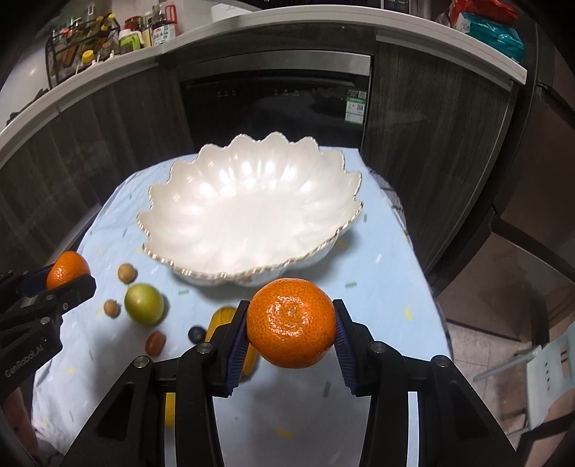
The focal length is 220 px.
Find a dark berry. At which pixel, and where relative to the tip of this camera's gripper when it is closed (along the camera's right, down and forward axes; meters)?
[196,333], offset (-0.094, 0.048, 0.064)

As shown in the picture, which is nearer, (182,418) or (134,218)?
(182,418)

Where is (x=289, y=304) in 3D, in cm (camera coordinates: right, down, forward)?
(-0.1, 2.4, 9.3)

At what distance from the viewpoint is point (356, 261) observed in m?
0.252

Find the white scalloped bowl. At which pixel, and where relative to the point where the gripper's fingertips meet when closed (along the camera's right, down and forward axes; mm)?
(173,201), offset (-173, -105, 157)

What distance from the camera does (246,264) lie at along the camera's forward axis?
0.820ft

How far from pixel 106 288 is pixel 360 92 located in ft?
1.917

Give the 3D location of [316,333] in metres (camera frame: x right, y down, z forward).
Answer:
(0.011, 0.035, 0.086)

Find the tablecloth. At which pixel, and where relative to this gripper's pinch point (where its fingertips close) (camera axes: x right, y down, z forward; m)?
(377,287), offset (0.094, 0.007, 0.098)

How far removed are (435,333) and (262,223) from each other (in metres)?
0.250

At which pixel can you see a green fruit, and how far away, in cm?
[144, 304], 18.6 cm

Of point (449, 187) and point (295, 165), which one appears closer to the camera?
point (295, 165)

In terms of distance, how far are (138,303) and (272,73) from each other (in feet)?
1.768

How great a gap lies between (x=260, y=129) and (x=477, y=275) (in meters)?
0.709

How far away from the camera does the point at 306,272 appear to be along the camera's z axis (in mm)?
247

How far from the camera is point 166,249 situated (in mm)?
226

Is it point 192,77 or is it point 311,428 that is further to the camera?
point 192,77

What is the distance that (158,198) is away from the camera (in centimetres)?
26.5

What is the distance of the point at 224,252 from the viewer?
0.859ft

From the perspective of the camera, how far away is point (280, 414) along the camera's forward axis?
0.499 ft

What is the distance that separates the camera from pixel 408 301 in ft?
0.696
